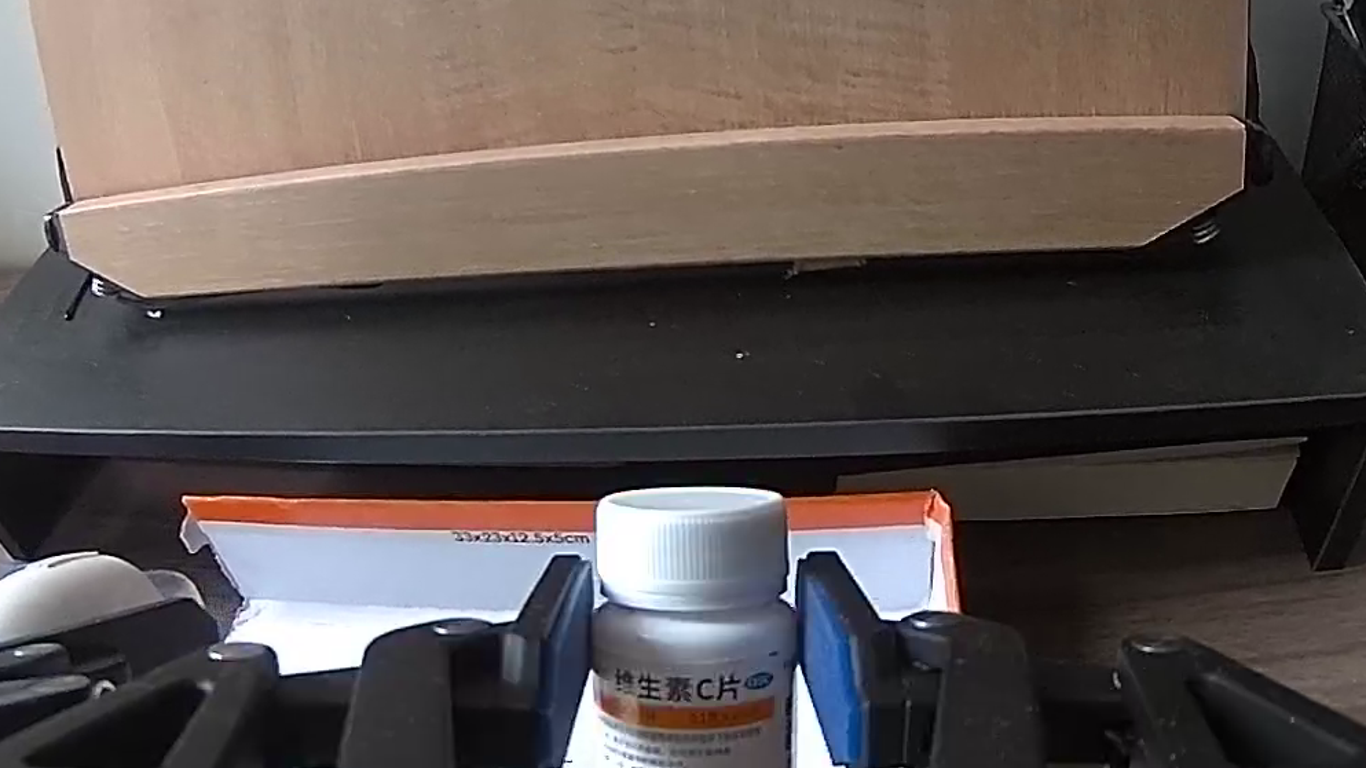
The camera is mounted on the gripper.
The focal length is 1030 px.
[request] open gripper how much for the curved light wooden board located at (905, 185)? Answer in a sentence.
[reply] The physical width of the curved light wooden board located at (905, 185) comes out to 3.5 cm.
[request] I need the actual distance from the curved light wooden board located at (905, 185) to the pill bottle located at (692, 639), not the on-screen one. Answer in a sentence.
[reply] The distance from the curved light wooden board located at (905, 185) to the pill bottle located at (692, 639) is 17.2 cm.
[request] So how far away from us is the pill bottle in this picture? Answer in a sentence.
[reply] The camera sees the pill bottle at a depth of 12.5 cm.
